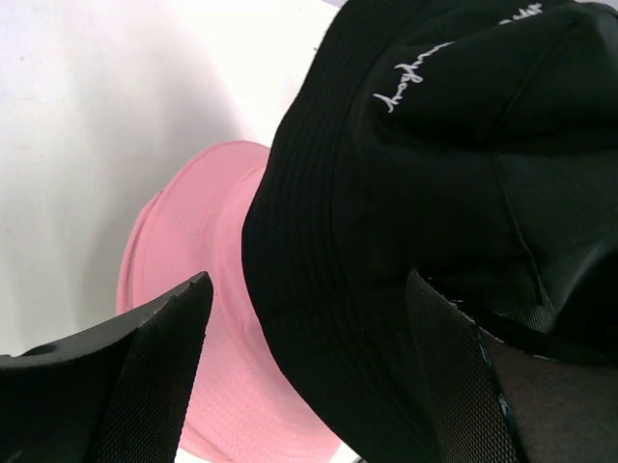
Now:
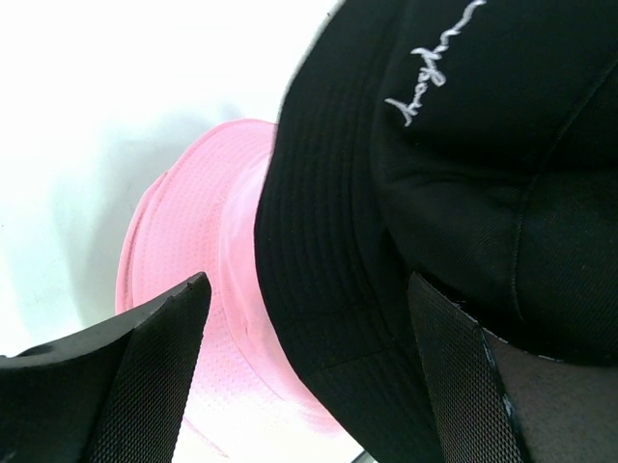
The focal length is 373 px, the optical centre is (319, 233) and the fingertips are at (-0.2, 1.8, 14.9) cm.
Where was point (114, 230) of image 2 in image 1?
[112, 243]
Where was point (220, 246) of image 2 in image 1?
[217, 252]
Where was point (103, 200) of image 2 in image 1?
[103, 214]
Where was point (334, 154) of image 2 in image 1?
[324, 143]
